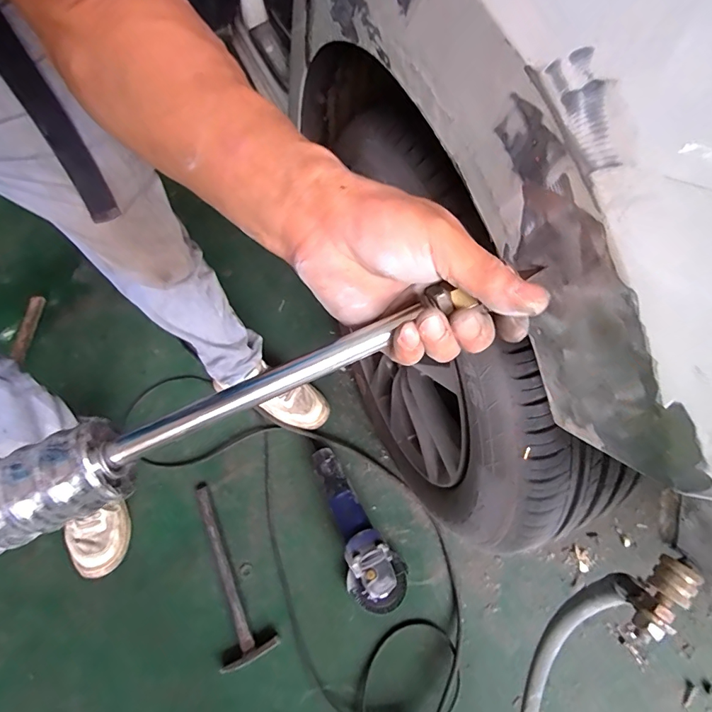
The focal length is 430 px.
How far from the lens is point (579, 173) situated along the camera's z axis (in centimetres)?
20.0

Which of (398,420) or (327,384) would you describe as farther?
(327,384)

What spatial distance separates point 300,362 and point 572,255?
15.9 centimetres

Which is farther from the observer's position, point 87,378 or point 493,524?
point 87,378

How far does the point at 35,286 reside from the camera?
1224 millimetres

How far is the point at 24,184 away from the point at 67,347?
2.234 feet

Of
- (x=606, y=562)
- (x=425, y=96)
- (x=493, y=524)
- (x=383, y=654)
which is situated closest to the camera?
(x=425, y=96)

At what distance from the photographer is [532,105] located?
21.2 centimetres

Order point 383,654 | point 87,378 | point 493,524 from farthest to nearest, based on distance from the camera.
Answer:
point 87,378 > point 383,654 > point 493,524

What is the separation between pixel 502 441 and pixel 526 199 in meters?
0.238

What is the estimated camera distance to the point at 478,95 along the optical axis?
0.243 meters

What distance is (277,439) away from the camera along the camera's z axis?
2.968ft

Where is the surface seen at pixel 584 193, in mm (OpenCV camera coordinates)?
(107, -76, 201)

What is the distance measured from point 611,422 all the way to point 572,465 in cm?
18.2

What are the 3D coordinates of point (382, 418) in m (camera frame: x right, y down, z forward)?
(0.052, 0.124, 0.844)

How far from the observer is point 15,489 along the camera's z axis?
20.7 cm

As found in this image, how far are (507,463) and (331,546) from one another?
1.670 ft

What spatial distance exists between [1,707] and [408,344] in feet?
3.142

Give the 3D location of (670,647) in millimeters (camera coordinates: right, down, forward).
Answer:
(540, 500, 735)

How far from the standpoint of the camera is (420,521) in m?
0.835

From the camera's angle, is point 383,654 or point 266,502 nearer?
point 383,654

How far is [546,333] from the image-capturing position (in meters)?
0.258

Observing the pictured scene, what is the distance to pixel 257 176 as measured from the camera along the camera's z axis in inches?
9.15
